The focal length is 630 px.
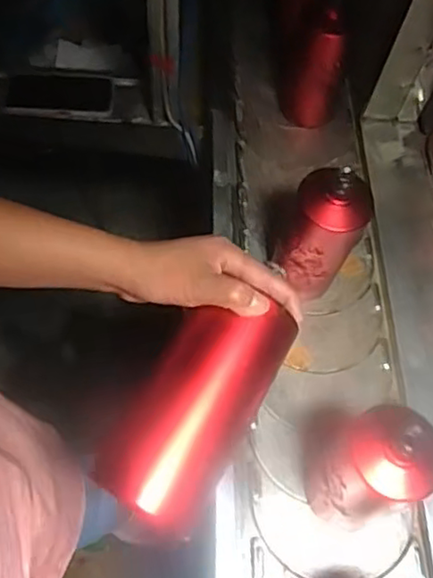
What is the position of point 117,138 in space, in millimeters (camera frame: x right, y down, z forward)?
(-162, -247, 1005)

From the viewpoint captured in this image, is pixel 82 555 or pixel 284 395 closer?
pixel 284 395

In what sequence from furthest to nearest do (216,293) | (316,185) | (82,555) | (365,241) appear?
(82,555) > (365,241) > (316,185) > (216,293)

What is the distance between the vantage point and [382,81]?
88.4 cm

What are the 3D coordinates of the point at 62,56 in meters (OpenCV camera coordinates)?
(-0.289, -0.437, 1.142)

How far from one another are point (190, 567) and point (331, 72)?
97.5 centimetres

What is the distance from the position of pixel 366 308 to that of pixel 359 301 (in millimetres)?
12

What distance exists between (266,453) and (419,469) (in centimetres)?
21.1

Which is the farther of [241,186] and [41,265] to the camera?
[241,186]

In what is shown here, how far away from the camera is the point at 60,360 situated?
1.520 metres

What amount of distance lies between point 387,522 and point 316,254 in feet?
0.980

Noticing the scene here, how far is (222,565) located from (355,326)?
1.067 ft

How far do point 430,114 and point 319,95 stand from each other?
195 mm

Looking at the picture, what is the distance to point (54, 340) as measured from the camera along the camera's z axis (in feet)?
5.102

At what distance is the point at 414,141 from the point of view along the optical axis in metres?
0.943

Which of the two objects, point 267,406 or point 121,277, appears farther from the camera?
point 267,406

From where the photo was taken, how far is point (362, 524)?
68.9 centimetres

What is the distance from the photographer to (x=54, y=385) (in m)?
1.464

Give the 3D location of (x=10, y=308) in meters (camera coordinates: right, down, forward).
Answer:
(-0.524, 0.045, 1.578)

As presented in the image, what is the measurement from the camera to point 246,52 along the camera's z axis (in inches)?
41.99

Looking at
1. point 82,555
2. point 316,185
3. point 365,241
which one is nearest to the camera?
point 316,185

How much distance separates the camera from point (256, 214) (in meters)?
0.859

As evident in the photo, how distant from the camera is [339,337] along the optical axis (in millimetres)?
796
